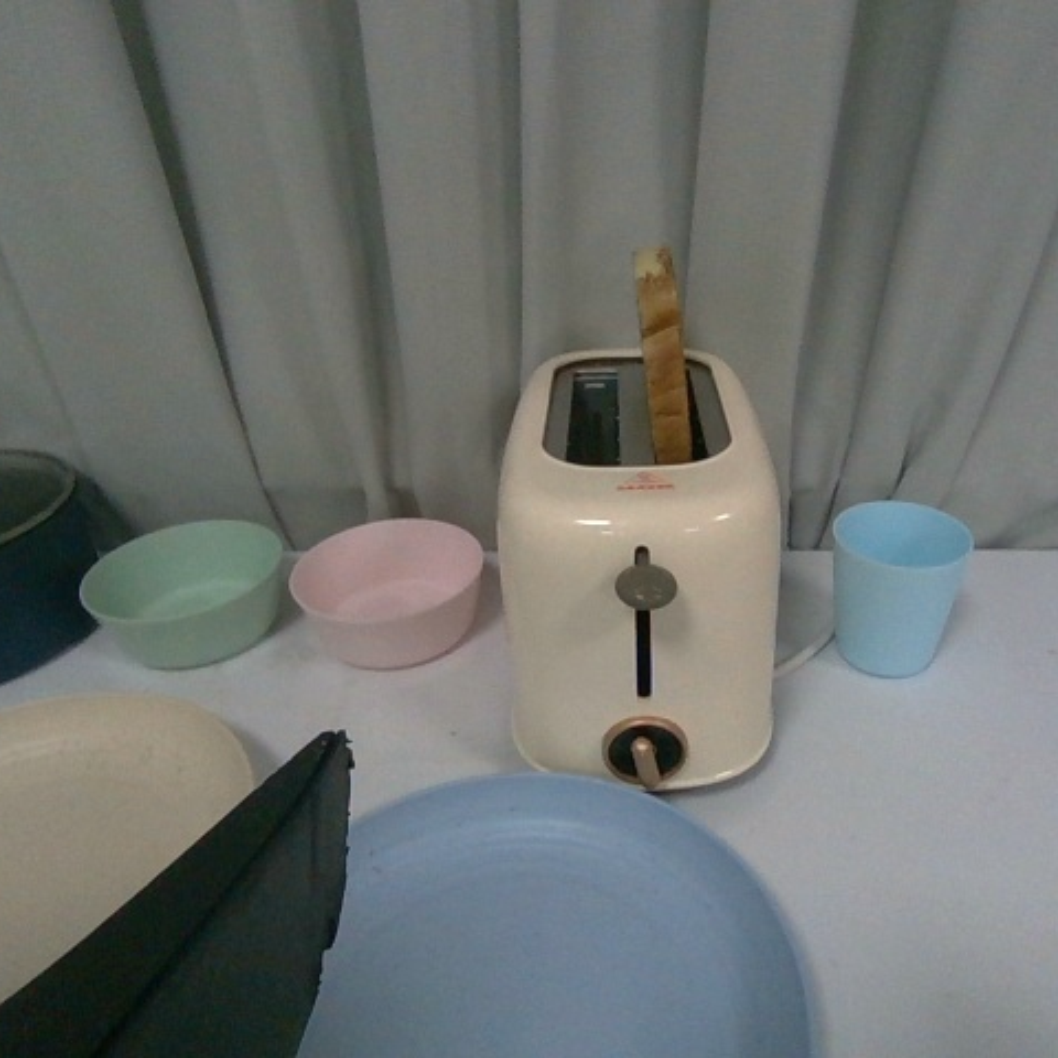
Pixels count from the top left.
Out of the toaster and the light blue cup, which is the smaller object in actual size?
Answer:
The light blue cup.
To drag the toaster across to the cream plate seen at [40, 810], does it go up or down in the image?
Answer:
Down.
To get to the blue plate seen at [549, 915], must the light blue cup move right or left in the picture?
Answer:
Left.
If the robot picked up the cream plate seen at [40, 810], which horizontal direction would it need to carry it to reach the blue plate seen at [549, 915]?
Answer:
Right.
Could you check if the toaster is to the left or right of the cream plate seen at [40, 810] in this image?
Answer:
Right.
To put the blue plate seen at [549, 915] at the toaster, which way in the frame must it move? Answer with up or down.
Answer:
Up.
